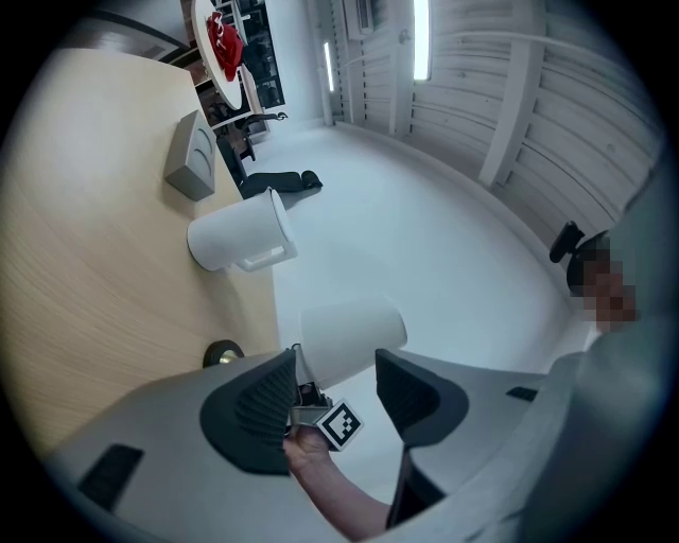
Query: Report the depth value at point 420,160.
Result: 1737 mm
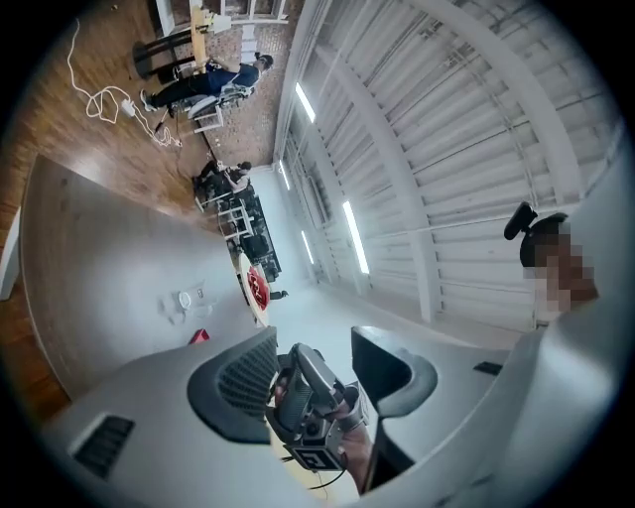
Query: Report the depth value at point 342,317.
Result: 3141 mm
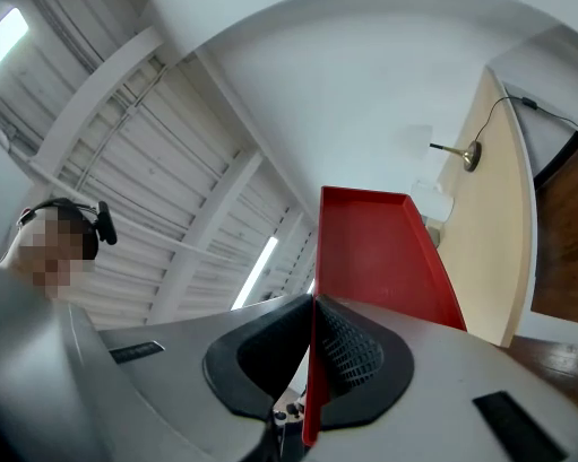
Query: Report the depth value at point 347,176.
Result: 1901 mm
